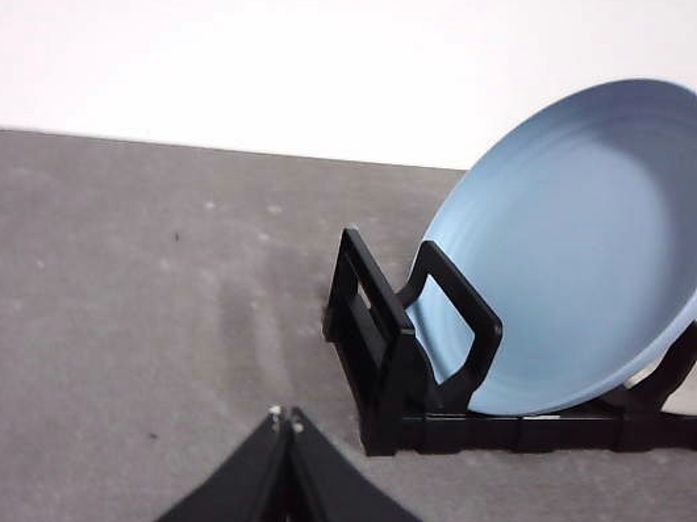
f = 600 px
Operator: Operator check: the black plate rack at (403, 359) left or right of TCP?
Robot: Pretty sure it's right.
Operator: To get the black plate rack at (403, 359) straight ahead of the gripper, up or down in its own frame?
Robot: Move down.
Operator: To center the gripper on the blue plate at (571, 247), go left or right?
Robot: Pretty sure it's right.
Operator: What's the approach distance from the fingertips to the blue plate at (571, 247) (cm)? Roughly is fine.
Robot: 22 centimetres ahead.
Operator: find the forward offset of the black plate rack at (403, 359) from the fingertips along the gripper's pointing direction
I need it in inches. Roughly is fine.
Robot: About 6 inches.
